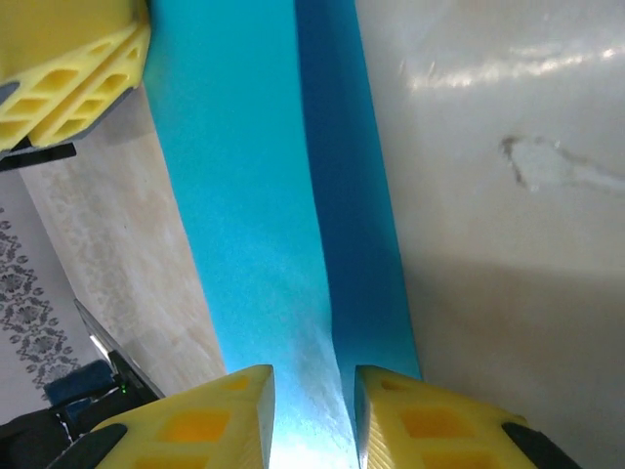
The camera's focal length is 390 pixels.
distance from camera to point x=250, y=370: 86 millimeters
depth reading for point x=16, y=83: 91 millimeters
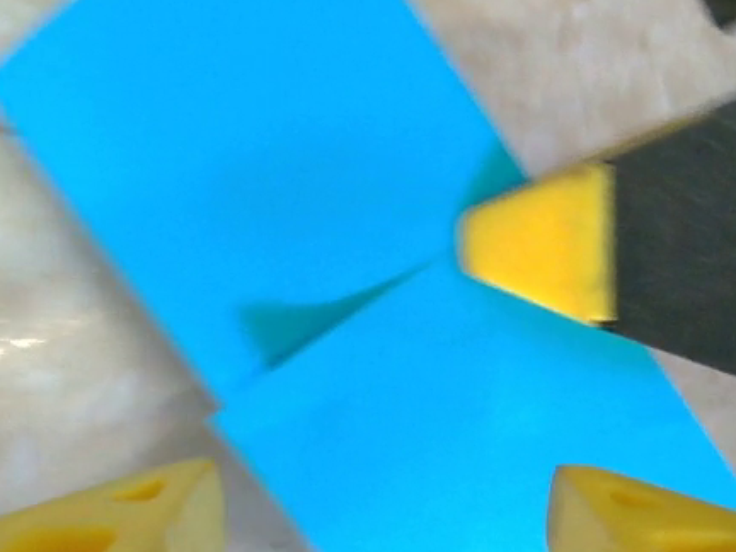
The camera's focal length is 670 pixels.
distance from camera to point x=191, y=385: 201 millimeters
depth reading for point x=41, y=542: 74 millimeters
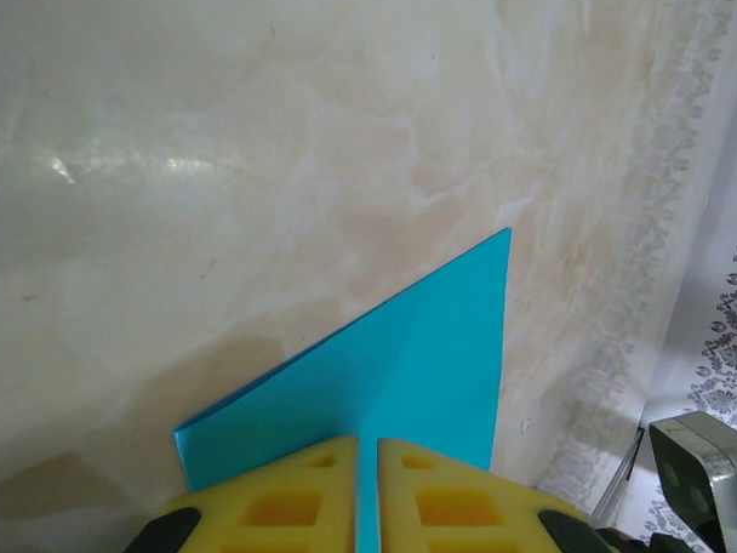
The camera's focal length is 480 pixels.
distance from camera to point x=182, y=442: 64 millimeters
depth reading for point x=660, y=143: 249 millimeters
